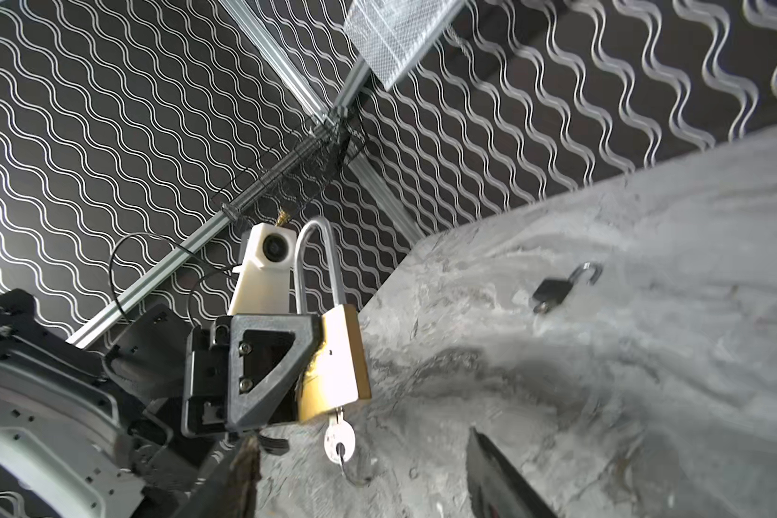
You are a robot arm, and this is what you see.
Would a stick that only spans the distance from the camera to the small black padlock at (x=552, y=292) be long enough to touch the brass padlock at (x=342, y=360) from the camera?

yes

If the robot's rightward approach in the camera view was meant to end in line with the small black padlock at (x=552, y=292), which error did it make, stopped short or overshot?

stopped short

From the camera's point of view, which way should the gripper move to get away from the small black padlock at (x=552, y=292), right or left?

left

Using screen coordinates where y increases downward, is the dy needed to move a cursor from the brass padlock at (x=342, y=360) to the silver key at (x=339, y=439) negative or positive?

positive

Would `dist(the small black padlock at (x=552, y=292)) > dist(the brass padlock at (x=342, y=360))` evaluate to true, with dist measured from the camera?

yes

